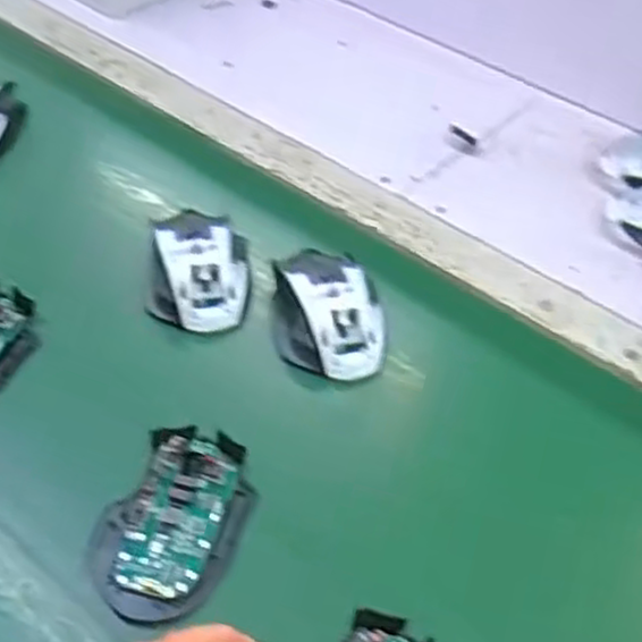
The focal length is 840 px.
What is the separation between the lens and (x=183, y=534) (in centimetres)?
44.9

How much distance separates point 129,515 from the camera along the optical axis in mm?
459

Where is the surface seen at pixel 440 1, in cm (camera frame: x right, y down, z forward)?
(21.9, -58.1, 157.4)

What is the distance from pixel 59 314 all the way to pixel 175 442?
0.484 feet

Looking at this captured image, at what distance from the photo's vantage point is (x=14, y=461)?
50.1 cm

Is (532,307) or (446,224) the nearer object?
(532,307)

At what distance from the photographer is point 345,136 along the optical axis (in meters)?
0.764

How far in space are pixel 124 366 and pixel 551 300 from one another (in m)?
0.309

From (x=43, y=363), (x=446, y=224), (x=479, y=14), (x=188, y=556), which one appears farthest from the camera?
(x=479, y=14)

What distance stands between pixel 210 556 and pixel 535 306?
0.302 m

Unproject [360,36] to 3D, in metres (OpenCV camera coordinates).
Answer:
(0.041, -0.293, 0.891)

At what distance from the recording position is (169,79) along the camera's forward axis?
811 millimetres

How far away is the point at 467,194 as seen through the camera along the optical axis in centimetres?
70.6

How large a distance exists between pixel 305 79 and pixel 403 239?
251 mm

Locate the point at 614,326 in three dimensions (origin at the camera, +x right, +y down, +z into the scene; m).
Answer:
(0.210, 0.004, 0.602)

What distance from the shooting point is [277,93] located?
80.9cm

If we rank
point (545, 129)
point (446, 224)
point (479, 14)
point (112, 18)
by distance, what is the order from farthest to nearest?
1. point (479, 14)
2. point (112, 18)
3. point (545, 129)
4. point (446, 224)

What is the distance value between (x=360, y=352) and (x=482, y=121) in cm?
33.0

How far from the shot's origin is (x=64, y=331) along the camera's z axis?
22.13 inches

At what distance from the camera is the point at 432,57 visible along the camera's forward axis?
2.892 feet

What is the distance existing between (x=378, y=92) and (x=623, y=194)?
0.259 m

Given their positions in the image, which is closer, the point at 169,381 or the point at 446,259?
the point at 169,381

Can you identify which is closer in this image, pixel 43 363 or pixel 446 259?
pixel 43 363
